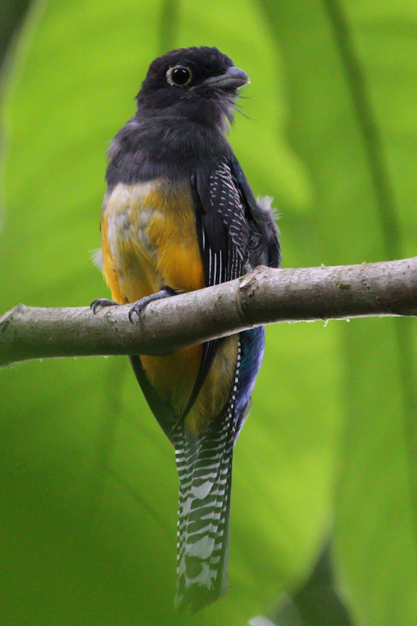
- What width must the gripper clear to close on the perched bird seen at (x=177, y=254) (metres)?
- 0.075 m
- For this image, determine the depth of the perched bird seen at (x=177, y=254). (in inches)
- 15.3 in
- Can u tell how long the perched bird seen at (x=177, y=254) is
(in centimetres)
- 22.0 cm
